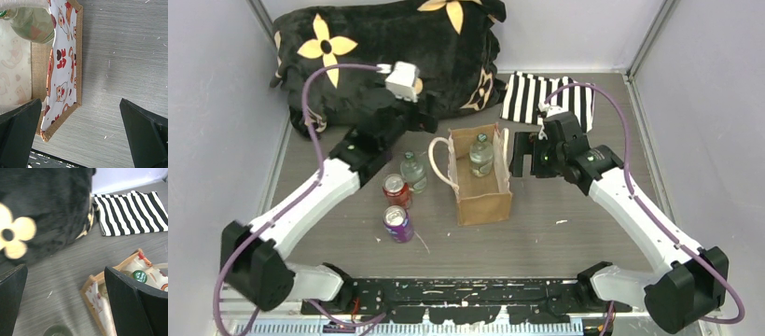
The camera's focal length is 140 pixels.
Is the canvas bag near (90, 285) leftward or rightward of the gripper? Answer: Right
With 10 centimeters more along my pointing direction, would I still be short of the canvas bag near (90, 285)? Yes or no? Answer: No
